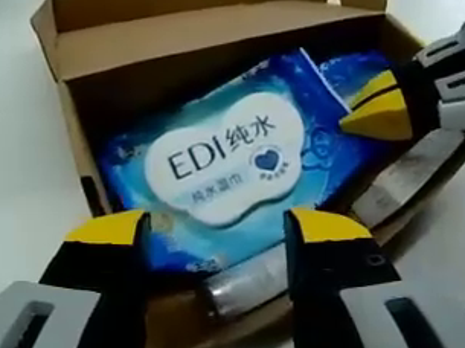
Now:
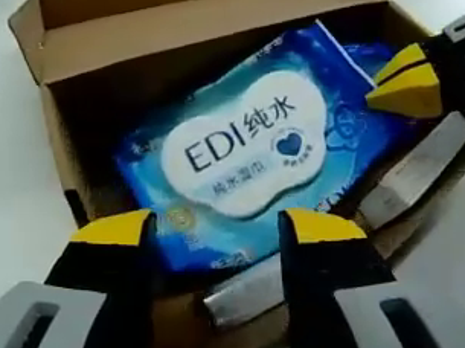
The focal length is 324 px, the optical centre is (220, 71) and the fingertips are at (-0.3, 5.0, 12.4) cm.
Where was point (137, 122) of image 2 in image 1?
[126, 128]
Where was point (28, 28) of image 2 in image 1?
[45, 28]
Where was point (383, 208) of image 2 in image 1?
[376, 207]
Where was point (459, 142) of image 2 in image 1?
[450, 149]
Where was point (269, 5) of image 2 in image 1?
[270, 16]
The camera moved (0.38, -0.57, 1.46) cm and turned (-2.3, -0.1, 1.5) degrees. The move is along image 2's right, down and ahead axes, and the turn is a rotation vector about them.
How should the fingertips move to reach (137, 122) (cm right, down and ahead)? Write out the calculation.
In image 1: (126, 128)
Lens distortion: small
Corrected for the turn = (126, 128) rotated by (2.3, 0.1, -1.5) degrees = (129, 117)
Disparity in x = 129 − 137 = -8 px, too small to triangulate
Depth ≈ 19.7 cm
Right of the camera ≈ -5.2 cm
Down from the camera ≈ 3.3 cm
From the fingertips = (right, down, depth) − fingertips = (-5.2, 3.3, 19.7) − (-0.3, 5.0, 12.4) = (-4.9, -1.7, 7.3) cm
Between the fingers? no
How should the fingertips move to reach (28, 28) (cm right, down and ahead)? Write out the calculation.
In image 1: (45, 28)
Lens distortion: too large to triangulate
Depth ≈ 18.0 cm
Right of the camera ≈ -12.3 cm
Down from the camera ≈ -2.7 cm
From the fingertips = (right, down, depth) − fingertips = (-12.3, -2.7, 18.0) − (-0.3, 5.0, 12.4) = (-12.0, -7.7, 5.6) cm
Between the fingers? no
